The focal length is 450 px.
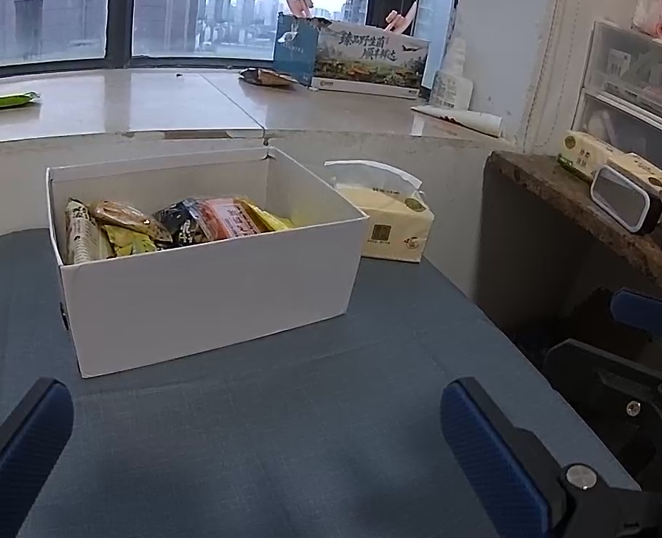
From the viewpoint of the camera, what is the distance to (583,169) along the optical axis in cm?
79.1

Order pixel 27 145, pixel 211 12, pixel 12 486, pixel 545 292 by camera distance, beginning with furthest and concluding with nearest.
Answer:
pixel 545 292 > pixel 211 12 > pixel 27 145 > pixel 12 486

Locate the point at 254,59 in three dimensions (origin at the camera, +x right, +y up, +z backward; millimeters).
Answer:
(-189, 554, -1080)

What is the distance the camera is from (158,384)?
36.0 cm

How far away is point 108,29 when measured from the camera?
856mm

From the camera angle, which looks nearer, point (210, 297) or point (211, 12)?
point (210, 297)

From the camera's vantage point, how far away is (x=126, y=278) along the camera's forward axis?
12.26 inches

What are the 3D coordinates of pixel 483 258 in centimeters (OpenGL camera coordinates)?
(35.8, 2.2, -100.6)

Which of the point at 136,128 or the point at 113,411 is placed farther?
the point at 136,128

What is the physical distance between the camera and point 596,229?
637 millimetres

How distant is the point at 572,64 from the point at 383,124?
1.609 ft

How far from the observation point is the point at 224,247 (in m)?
0.349

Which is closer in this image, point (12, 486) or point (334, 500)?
point (12, 486)

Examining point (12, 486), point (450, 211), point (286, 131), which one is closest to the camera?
point (12, 486)

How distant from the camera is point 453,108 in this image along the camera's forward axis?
0.928 metres

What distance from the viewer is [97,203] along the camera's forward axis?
0.429m

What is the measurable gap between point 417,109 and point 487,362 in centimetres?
63.8

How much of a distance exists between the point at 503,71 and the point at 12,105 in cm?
94.6

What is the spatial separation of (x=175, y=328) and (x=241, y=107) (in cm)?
45.0

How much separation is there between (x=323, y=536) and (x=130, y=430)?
170mm

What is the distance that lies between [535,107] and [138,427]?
2.942 ft

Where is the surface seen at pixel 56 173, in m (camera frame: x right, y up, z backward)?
(-0.296, 0.104, -0.413)

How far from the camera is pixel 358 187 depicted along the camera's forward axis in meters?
0.593
